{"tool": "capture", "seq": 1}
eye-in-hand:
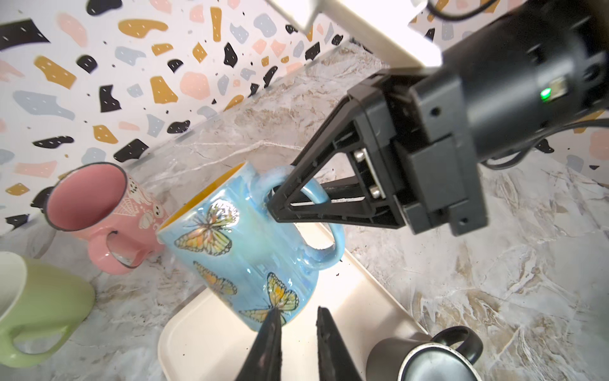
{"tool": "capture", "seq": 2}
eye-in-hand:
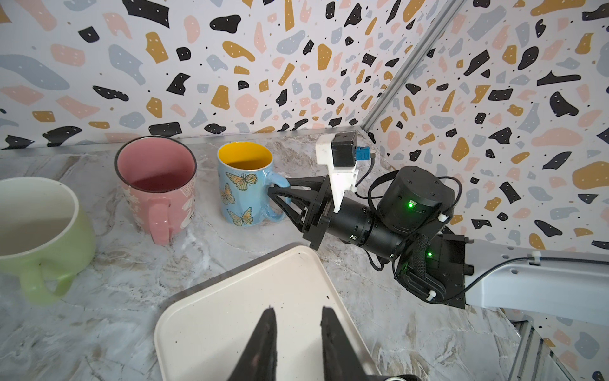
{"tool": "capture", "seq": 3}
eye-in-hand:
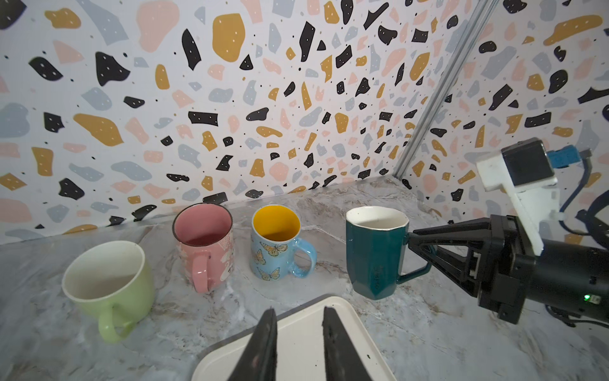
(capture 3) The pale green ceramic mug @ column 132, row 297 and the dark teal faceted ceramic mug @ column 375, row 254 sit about 321 mm from each other.
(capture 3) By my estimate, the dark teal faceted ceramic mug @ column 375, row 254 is 278 mm from the camera.
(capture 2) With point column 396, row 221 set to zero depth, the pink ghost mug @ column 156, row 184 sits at 70 mm.
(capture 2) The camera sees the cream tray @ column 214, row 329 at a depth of 300 mm.
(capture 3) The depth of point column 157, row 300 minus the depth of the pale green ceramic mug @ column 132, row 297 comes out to 76 mm.
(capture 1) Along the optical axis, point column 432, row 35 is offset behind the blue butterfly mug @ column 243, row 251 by 384 mm.
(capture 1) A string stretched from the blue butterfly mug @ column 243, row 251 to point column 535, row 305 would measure 424 mm.
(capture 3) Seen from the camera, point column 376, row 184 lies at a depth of 729 mm.
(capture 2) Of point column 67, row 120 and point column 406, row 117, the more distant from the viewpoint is point column 406, row 117.
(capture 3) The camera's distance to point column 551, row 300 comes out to 189 mm.
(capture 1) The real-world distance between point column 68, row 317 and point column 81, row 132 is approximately 269 mm.
